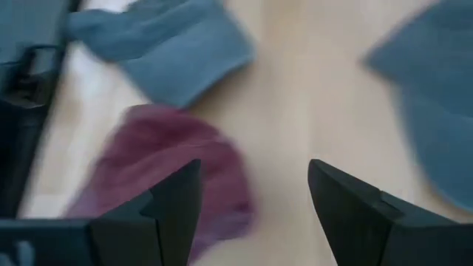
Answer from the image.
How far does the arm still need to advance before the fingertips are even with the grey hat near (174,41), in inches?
7.0 in

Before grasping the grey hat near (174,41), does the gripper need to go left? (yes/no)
Yes

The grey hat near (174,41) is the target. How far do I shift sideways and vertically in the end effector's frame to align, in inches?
Left by 3.1 in; up by 2.3 in

